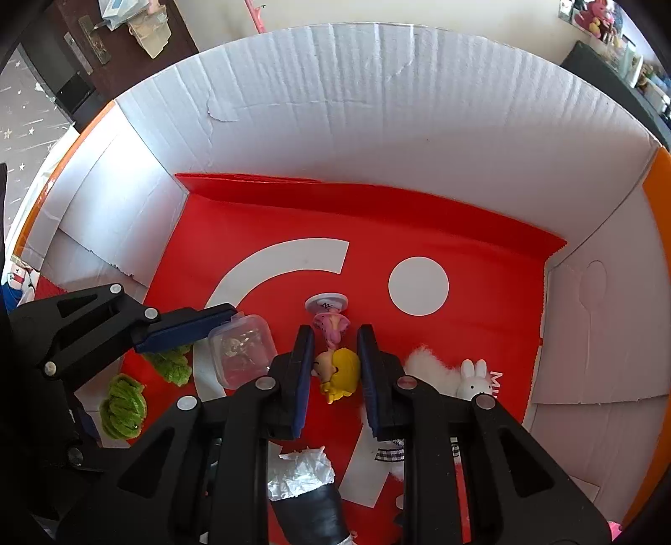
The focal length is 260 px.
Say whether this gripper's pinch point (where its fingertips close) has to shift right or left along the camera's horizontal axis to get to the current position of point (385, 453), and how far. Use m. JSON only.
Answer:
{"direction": "right", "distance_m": 0.022}

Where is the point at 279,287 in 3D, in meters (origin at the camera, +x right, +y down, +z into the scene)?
(-0.031, 0.011, 0.144)

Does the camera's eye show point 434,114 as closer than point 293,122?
Yes

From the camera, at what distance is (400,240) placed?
0.458 feet

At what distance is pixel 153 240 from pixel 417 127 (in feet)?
0.616

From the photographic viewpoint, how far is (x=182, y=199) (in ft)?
0.587

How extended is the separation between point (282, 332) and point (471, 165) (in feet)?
0.402

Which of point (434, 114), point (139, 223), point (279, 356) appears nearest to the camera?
point (434, 114)

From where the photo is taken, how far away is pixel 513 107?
0.198 feet

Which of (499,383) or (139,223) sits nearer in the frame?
(499,383)

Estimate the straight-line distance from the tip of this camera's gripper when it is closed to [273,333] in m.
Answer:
0.034

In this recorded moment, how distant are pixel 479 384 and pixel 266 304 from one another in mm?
116

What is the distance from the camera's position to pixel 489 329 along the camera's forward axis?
0.114m

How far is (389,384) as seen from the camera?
3.11 inches

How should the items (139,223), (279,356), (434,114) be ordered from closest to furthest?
(434,114), (279,356), (139,223)

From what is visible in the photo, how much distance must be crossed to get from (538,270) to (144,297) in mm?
267

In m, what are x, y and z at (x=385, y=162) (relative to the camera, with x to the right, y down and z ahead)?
(0.024, -0.048, 0.109)

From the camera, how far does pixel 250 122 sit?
0.356 feet

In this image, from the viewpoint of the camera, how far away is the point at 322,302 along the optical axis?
0.128 metres

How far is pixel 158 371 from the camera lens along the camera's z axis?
115 mm

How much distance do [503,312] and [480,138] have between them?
88mm

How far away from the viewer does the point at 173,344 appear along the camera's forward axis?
0.355 ft

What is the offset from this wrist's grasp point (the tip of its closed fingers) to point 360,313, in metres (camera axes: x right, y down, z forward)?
(0.012, -0.013, 0.002)

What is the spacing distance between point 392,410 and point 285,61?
0.130 m

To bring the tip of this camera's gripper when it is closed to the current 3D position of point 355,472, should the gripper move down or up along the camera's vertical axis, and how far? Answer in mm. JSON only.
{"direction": "down", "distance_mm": 65}

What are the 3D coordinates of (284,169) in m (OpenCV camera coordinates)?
(-0.027, -0.054, 0.134)

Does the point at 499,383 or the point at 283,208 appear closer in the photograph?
the point at 499,383
